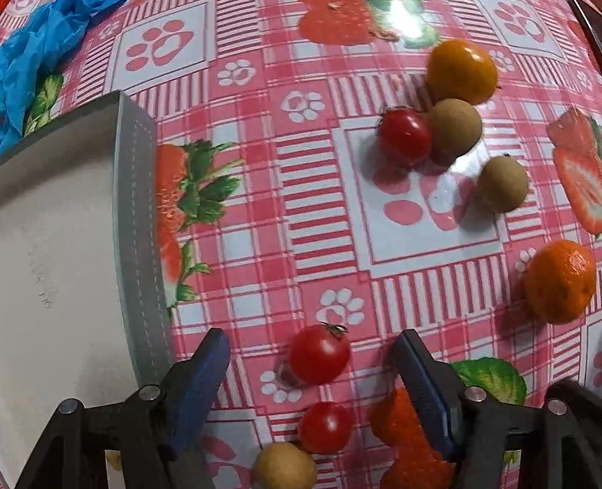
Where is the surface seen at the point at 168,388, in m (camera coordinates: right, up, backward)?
(-0.040, -0.042, -0.076)

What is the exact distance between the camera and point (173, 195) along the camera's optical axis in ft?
0.428

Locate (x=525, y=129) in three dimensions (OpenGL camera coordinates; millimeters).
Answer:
(124, 66, -124)

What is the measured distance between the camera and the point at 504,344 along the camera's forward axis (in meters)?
0.115

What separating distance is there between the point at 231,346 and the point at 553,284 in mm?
142

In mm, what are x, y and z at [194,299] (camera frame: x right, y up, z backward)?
(-47, -24, -125)

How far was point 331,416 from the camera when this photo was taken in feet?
0.340

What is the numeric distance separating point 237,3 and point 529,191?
20.2 centimetres

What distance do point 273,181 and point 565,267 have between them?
133 mm

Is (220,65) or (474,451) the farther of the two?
(220,65)

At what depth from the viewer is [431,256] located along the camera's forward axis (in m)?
0.122

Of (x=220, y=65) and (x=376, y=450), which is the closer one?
(x=376, y=450)

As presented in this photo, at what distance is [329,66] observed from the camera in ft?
0.436

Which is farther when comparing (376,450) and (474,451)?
(376,450)

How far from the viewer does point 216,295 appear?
125 mm

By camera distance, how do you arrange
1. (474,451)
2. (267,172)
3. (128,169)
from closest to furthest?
(474,451) → (128,169) → (267,172)

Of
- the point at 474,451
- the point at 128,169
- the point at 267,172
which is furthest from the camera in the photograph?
the point at 267,172

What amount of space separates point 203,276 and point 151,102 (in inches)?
3.95

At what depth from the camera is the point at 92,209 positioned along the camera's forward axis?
12.8cm

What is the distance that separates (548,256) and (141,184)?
18.1 cm

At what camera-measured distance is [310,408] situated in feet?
0.363

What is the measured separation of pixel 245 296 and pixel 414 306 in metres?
0.072

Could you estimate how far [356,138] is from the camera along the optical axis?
128mm
